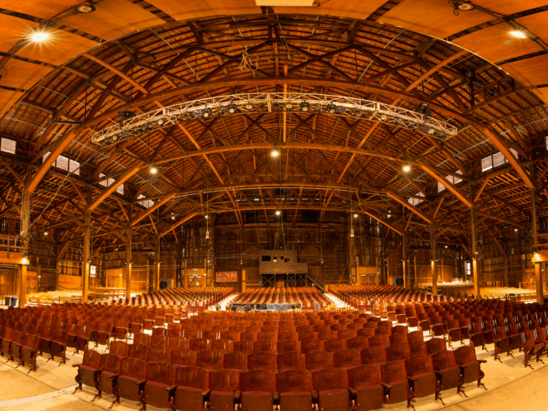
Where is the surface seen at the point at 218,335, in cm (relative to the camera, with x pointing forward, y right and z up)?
(1098, -149, -348)

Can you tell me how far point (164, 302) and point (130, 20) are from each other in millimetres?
20150

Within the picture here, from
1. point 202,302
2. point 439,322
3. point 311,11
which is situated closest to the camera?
point 311,11

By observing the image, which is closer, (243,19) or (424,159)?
(243,19)

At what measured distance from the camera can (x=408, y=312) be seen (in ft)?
53.3

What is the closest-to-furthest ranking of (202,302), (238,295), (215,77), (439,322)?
(439,322), (215,77), (202,302), (238,295)

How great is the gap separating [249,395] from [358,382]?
1.86 metres

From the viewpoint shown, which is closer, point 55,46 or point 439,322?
point 55,46

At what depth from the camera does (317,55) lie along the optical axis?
16378 millimetres

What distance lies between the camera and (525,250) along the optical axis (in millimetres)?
38437

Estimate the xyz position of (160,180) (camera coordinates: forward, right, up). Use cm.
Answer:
(3336, -924, 205)

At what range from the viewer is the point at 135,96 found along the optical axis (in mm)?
19382

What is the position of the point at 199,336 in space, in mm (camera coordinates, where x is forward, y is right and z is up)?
(11364, -2056, -3633)

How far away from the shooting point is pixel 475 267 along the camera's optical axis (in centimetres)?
2505

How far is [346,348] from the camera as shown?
9.38 m

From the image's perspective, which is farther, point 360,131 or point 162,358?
point 360,131

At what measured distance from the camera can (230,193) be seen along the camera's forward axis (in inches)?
1411

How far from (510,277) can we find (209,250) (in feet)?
101

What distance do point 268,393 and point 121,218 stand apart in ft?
113

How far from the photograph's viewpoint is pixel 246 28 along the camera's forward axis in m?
15.8

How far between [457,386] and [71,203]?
30.0 meters

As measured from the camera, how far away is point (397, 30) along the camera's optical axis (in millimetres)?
15115

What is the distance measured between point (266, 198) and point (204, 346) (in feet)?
107
